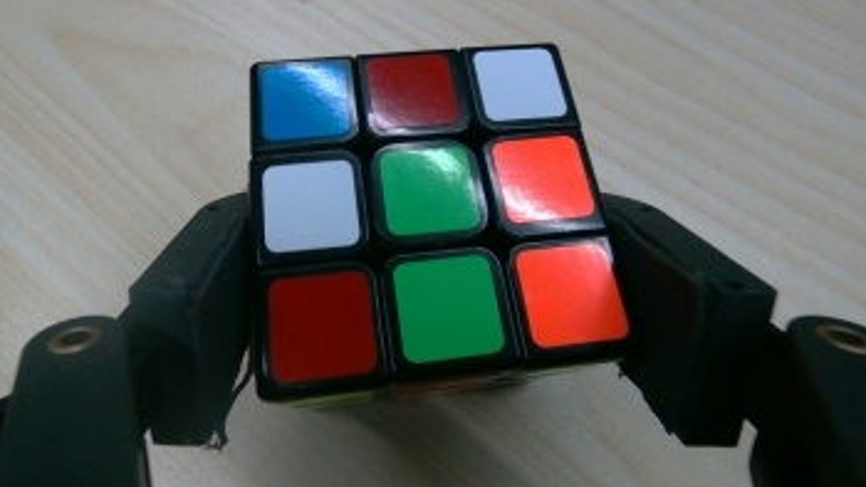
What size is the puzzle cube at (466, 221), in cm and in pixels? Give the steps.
Actual size ≈ 5.1 cm
Edges: (252, 236), (600, 212)
Size in the image = √((600 - 252)² + (236 - 212)²) = 349 px
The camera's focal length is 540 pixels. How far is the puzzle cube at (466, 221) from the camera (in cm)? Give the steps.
Depth = focal length × actual size / size in the image = 540 × 5.1 / 349 = 7.9 cm
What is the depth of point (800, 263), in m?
0.143
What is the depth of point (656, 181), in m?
0.152
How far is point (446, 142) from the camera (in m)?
0.082
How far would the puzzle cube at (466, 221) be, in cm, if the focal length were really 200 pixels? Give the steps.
Depth = focal length × actual size / size in the image = 200 × 5.1 / 349 = 2.9 cm
